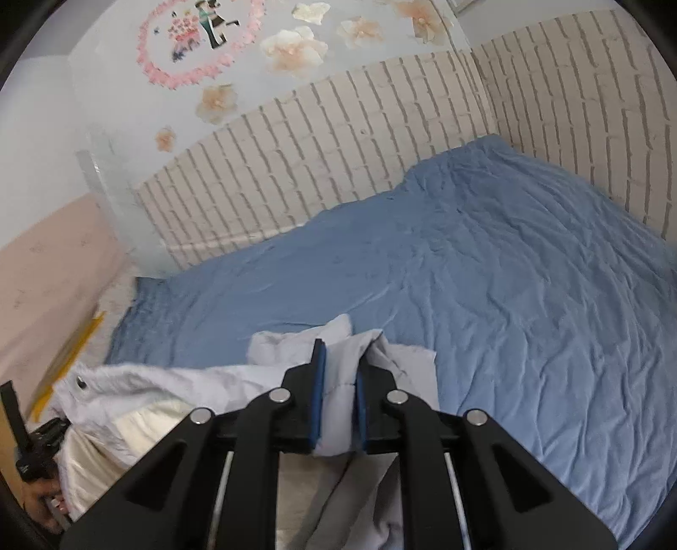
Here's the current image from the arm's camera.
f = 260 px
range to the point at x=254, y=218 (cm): 115.3
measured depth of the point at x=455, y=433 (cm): 6.2
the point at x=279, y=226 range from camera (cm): 117.8
